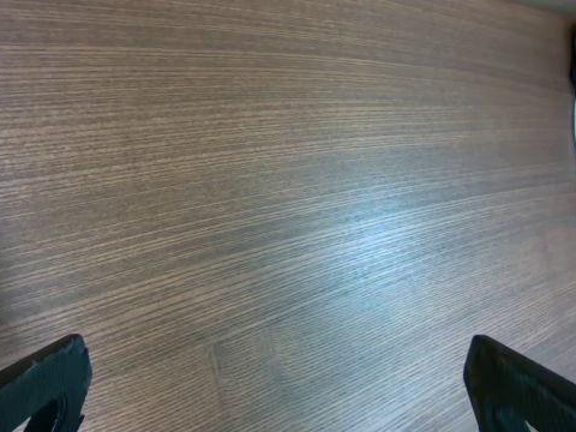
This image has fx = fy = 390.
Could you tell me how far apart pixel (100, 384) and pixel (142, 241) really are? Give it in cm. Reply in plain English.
It's about 7.5 centimeters.
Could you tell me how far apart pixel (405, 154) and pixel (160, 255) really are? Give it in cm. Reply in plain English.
It's about 22.2 centimeters.
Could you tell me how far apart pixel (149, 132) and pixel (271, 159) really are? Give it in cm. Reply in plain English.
It's about 8.1 centimeters.
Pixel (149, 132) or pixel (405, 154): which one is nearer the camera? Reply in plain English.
The nearer one is pixel (149, 132).
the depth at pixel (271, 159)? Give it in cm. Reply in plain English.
26.7 centimeters or so.
